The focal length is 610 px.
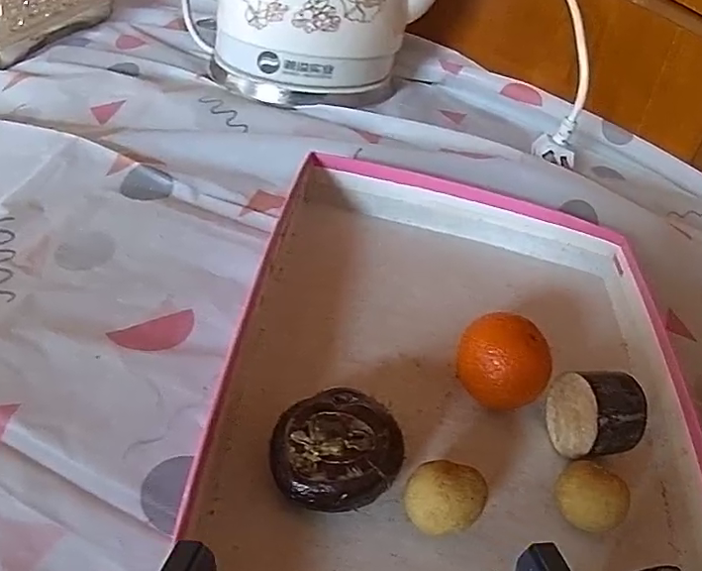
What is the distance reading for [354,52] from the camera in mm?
432

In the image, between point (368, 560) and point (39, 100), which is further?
point (39, 100)

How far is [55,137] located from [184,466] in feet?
0.82

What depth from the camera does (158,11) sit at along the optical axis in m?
0.57

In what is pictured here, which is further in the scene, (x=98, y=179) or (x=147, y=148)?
(x=147, y=148)

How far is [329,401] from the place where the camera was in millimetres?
201

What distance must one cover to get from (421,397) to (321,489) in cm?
7.4

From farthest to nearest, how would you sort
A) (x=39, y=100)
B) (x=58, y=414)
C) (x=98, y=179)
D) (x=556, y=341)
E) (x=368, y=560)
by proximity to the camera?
(x=39, y=100) > (x=98, y=179) > (x=556, y=341) > (x=58, y=414) > (x=368, y=560)

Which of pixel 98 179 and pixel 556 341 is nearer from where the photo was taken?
pixel 556 341

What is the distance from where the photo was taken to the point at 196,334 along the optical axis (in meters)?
0.25

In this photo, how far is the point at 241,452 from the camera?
0.667ft

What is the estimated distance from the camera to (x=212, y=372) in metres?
0.23

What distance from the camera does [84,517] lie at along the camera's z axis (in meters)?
0.17

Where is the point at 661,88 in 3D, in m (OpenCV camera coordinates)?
(0.273, -0.187, 0.478)

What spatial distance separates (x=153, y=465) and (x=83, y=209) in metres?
0.17

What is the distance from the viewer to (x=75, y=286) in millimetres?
259

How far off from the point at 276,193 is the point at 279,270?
79 millimetres

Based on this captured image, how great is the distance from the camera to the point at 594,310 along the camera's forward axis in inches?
12.35

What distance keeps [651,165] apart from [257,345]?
0.41m

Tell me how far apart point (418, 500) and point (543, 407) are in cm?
9.1

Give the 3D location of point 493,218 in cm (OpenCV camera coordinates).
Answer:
(7.9, -3.9, 33.5)

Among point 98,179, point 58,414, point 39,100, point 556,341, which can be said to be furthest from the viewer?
point 39,100

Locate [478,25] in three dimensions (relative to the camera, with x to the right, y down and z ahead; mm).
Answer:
(114, -244, 520)
